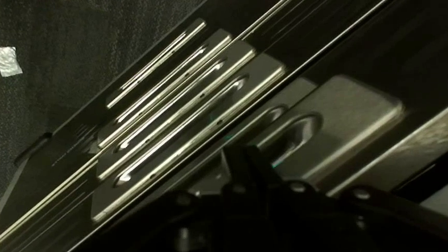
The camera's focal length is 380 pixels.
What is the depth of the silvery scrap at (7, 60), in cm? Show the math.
Physical size ≈ 7.1 cm
Edges: (3, 47), (12, 76)
Size in the image = √((12 − 3)² + (76 − 47)²) = 30 px
Depth = focal length × physical size ÷ size in the image = 380 × 7.1 ÷ 30 = 89.9 cm
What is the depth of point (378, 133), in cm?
17.0
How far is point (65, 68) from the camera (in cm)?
97.5
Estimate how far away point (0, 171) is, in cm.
107.4
